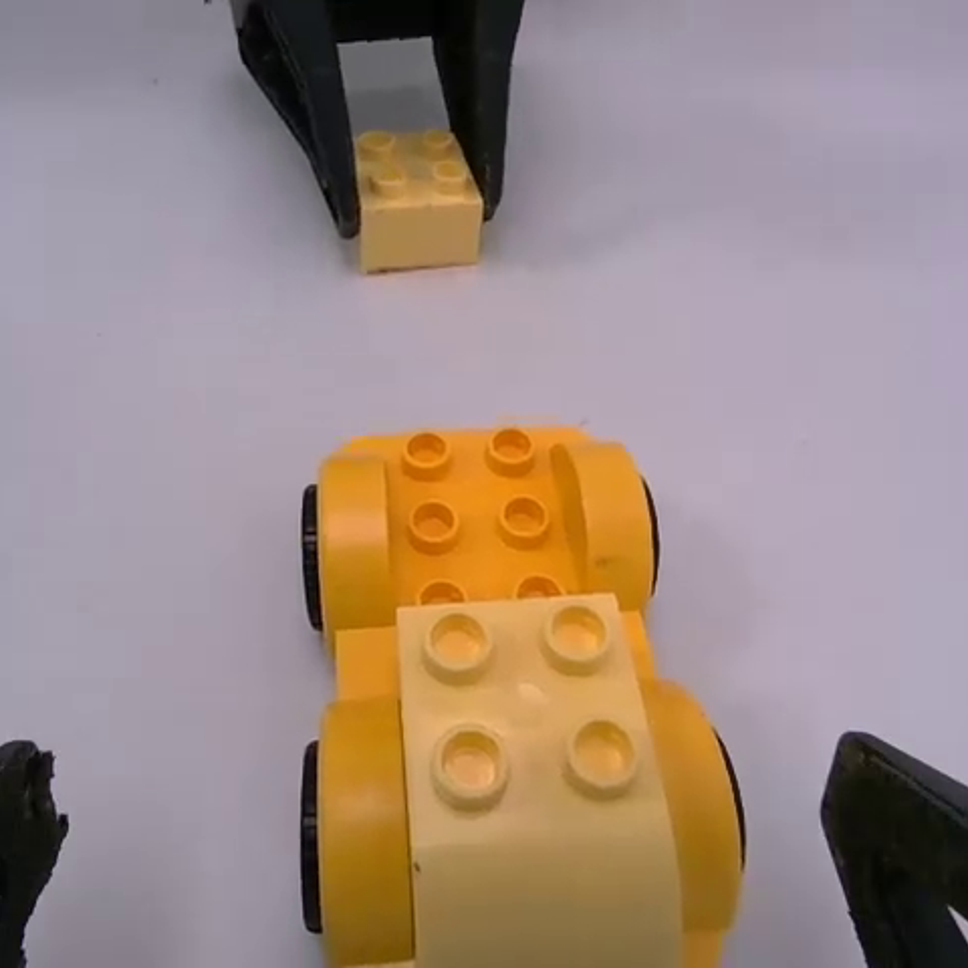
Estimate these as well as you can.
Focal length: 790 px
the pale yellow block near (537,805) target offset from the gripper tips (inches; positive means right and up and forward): +0.5, -0.1, +0.0
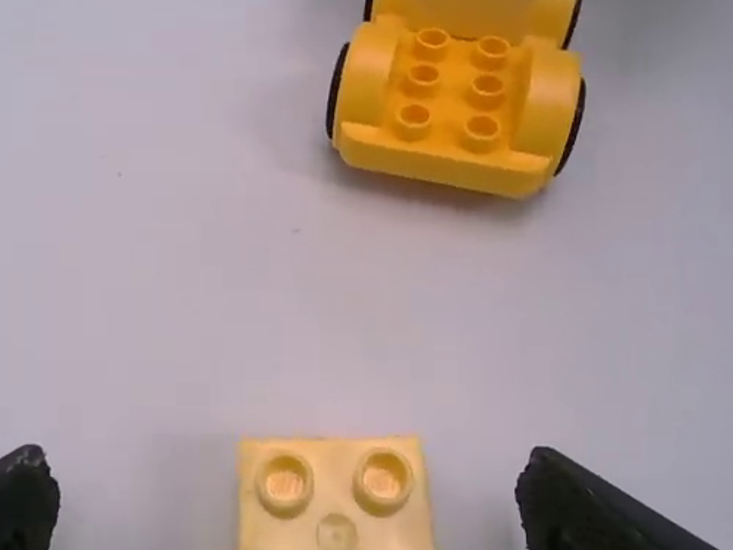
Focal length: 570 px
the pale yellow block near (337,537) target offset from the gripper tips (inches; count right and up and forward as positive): +0.3, -0.2, -0.3
